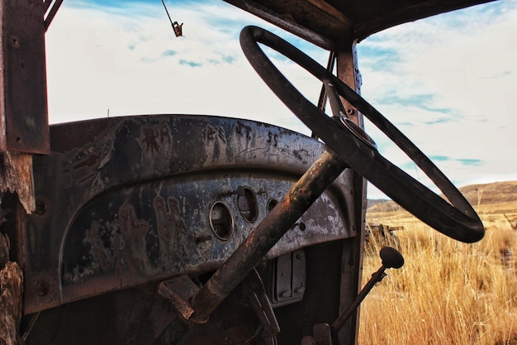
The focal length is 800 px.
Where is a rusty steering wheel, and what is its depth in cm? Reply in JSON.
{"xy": [362, 144], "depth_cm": 114.2}
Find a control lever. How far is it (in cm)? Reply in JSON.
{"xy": [377, 277], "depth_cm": 173.3}
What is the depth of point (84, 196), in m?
1.25
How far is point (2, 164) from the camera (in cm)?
117.4
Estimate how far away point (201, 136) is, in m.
1.44
